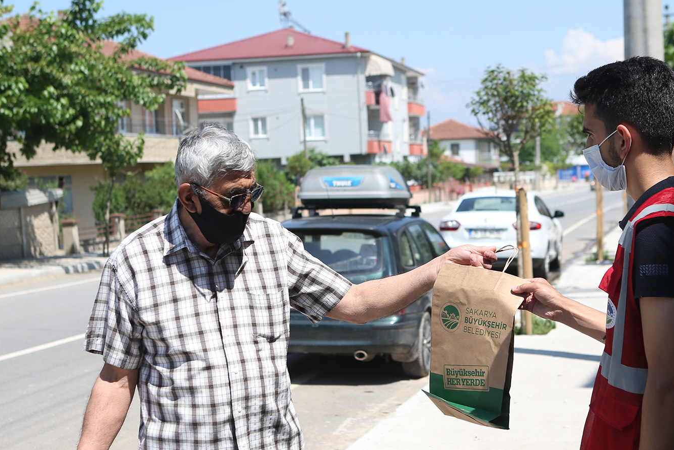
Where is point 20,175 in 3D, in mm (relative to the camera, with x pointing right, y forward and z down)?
(-9260, 25873, -1437)

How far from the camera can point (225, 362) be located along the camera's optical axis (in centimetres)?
253

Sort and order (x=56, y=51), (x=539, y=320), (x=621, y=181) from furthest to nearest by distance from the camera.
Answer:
1. (x=56, y=51)
2. (x=539, y=320)
3. (x=621, y=181)

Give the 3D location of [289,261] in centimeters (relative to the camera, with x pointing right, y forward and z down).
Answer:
(-15, 281, 12)

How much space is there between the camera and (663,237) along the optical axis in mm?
1939

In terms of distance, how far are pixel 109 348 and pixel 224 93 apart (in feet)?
154

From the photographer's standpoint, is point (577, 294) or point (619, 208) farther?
point (619, 208)

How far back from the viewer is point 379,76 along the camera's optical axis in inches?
2293

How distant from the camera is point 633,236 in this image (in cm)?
200

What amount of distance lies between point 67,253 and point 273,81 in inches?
1281

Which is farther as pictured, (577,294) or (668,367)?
(577,294)

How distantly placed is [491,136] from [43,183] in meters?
20.8

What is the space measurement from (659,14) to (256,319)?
19.7ft

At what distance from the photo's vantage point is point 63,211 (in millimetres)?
33710

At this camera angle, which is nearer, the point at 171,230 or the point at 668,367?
the point at 668,367

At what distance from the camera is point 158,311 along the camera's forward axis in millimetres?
2521

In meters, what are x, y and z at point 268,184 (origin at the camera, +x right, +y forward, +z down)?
(-2.93, 37.36, -1.73)

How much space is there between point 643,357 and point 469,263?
92 cm

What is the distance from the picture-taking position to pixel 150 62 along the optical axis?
22.0 metres

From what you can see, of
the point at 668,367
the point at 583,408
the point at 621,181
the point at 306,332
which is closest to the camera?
the point at 668,367

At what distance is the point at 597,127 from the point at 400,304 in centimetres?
97

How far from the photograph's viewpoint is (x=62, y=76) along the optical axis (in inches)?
771

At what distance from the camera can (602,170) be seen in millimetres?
2410
